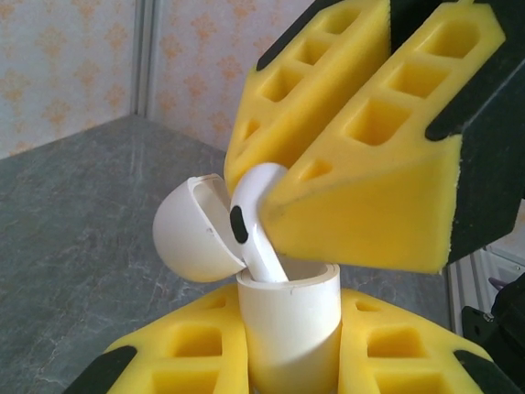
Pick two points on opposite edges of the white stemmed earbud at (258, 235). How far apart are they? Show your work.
Actual size ≈ 2.4 cm
Edges: (257, 165), (259, 281)
Size in pixels = √((259 − 257)² + (281 − 165)²) = 116 px
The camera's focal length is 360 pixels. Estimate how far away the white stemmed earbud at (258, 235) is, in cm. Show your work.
Distance from the camera = focal length × actual size ÷ size in pixels = 360 × 2.4 ÷ 116 = 7.4 cm
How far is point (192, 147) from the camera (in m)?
0.74
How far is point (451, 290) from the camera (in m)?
0.56
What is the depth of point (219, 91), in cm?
77.1
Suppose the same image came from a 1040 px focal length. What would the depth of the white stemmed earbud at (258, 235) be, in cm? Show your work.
Distance from the camera = focal length × actual size ÷ size in pixels = 1040 × 2.4 ÷ 116 = 21.5 cm
